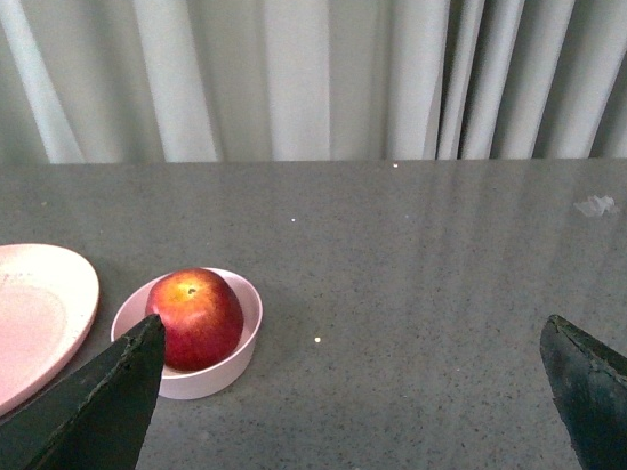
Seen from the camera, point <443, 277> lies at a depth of 0.478 metres.
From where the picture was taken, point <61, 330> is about 0.417 metres away.
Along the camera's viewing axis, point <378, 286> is 0.467 metres out.
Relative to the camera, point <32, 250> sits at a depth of 0.499 metres.
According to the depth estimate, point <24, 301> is 0.452 metres from the camera.
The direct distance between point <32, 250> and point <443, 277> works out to 0.448 metres.
